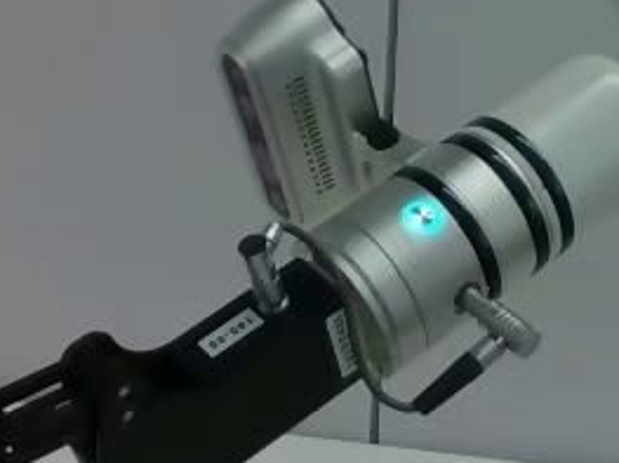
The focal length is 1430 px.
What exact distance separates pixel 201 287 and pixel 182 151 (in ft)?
0.29

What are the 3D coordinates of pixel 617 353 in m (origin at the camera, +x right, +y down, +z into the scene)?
(0.180, 0.072, 0.831)

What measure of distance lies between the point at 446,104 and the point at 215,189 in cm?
15.7

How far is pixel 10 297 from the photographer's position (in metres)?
0.96

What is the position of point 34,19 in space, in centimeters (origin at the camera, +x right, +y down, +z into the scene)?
(-17.4, -13.5, 92.3)

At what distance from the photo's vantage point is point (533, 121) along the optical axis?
0.52 m

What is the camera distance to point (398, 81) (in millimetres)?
852

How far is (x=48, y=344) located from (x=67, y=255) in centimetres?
6.2

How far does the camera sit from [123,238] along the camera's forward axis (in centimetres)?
92.3

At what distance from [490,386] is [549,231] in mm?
361

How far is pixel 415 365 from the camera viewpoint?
866mm

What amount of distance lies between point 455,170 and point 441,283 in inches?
1.66

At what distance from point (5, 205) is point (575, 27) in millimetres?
387

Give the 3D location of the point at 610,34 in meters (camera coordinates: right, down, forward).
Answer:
(0.171, -0.113, 0.810)

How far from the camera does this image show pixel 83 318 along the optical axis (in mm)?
941

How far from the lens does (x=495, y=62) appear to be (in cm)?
83.2

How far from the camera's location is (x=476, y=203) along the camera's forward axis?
501 millimetres

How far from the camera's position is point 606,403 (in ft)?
2.75
